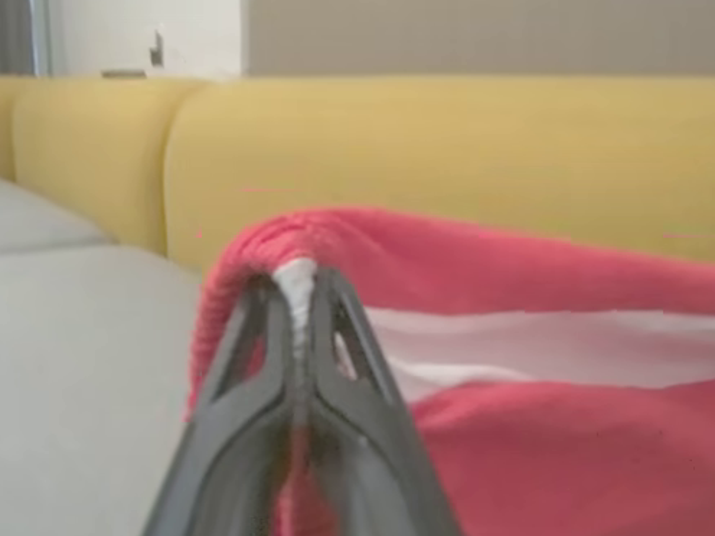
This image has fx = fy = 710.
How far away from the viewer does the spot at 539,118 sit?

72.7 cm.

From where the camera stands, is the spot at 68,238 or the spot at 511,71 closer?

The spot at 511,71.

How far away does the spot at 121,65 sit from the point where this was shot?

223.4 cm.

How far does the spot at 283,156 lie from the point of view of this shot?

103.9 cm.

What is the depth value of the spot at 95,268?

114.5 cm.

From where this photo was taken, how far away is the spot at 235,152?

115.0 cm.

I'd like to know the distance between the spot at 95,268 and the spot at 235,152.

30.5 cm.

